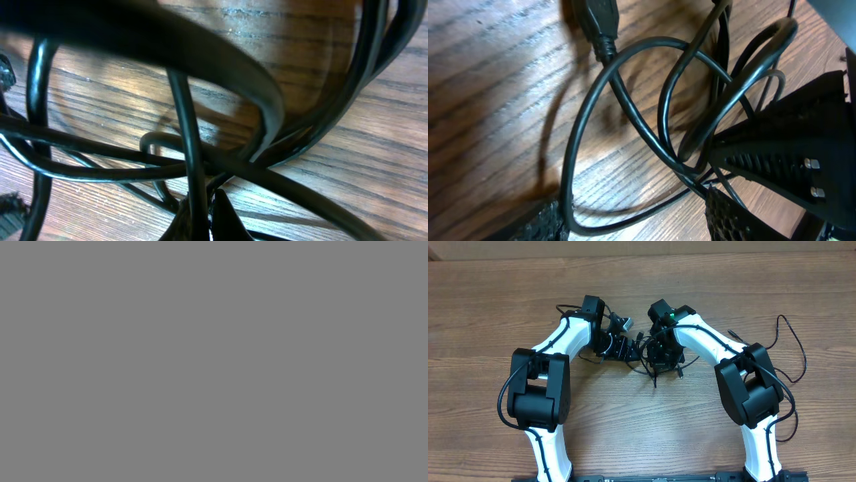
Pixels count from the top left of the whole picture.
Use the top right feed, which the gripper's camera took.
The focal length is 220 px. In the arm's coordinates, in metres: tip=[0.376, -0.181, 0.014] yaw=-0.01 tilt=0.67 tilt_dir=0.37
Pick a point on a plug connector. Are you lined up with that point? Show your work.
Plug connector: pixel (598, 19)
Going straight down, the gripper lands at: (612, 175)
Error right in the image ~ -0.011 m
Error up in the image ~ 0.073 m
Image right, in the arm's axes = (cos(yaw), sin(yaw)) = (cos(-0.01), sin(-0.01)) = (1.000, -0.010)
Image up, in the arm's axes = (-sin(yaw), cos(yaw)) = (0.010, 1.000)
Move = error right * image right + error up * image up = -0.011 * (1.000, -0.010) + 0.073 * (0.010, 1.000) = (-0.010, 0.073) m
Target = tip + move = (0.376, -0.181) + (-0.010, 0.073) = (0.366, -0.108) m
Distance to move = sqrt((-0.010)**2 + 0.073**2) = 0.074 m
Lined up (within 0.02 m)? 0.074 >= 0.02, so no
